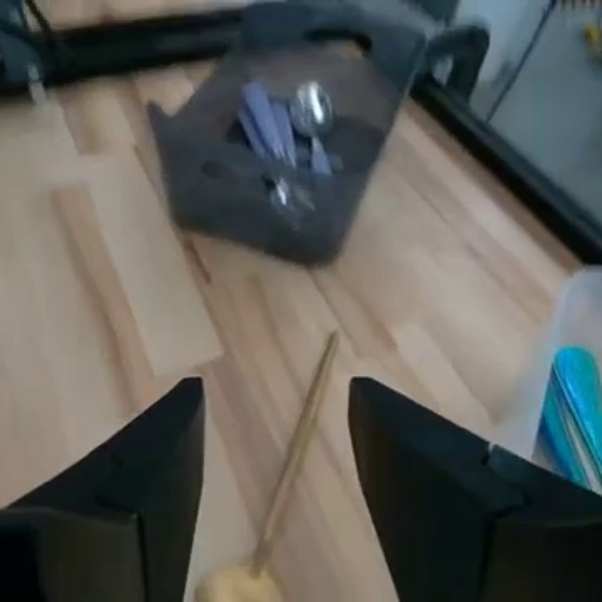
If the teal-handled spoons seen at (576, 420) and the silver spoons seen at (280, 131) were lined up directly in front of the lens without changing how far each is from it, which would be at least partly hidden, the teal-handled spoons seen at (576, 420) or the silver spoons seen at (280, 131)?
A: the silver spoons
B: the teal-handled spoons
A
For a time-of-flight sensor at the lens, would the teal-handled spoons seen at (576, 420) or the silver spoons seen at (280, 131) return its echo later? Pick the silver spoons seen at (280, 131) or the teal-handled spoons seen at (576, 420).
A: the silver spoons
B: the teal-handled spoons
A
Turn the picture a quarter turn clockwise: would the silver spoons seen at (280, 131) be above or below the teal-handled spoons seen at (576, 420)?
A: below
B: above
B
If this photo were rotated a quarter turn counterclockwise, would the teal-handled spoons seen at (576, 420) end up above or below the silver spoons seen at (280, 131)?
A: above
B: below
A
